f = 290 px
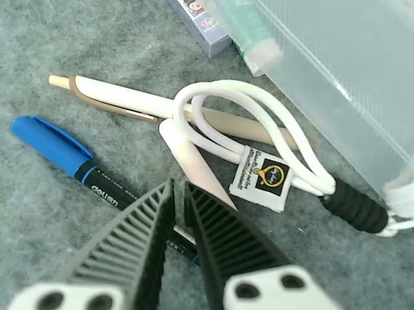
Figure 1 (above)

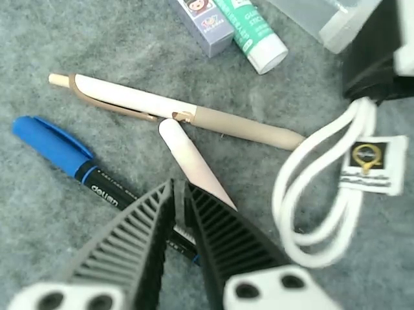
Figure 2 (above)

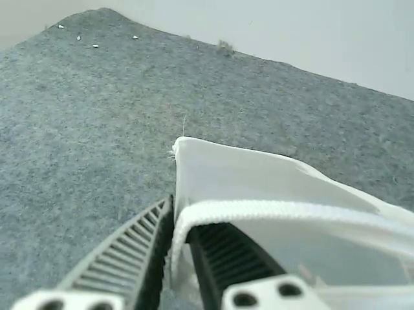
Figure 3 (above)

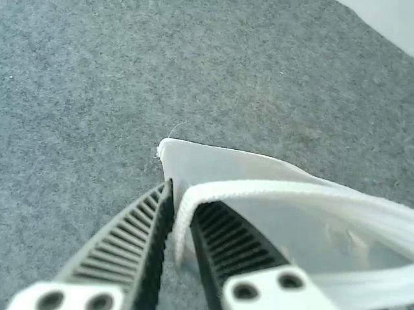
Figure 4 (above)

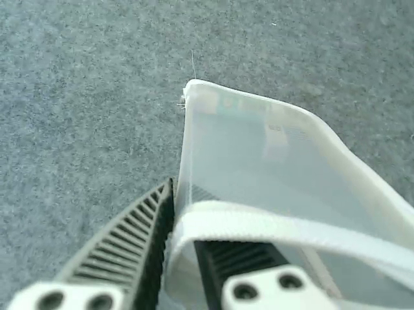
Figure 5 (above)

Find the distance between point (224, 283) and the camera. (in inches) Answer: Its depth is about 3.1 inches.
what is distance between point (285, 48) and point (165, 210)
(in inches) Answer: Straight line: 8.6 inches.
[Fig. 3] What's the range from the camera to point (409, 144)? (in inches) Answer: Roughly 13.2 inches from the viewpoint.
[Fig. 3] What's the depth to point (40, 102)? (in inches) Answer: Roughly 13.7 inches from the viewpoint.
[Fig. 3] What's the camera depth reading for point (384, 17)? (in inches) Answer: That's 14.7 inches.
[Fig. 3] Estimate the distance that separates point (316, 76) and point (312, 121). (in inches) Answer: Looks like 3.7 inches.
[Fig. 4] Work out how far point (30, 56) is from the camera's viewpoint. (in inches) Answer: I'd estimate 11.2 inches.
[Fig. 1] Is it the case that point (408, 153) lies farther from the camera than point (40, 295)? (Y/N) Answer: Y.
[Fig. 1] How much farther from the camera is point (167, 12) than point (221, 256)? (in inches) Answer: 3.4 inches more distance.
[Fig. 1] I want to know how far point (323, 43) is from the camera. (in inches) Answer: The depth is 6.0 inches.
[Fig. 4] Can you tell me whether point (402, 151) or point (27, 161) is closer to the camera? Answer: Point (27, 161) sits closer.
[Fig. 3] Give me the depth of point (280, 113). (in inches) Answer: I'd estimate 14.2 inches.
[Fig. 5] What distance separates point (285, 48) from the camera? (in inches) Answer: Roughly 10.7 inches.
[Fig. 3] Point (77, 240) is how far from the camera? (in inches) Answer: The camera is 9.4 inches from point (77, 240).
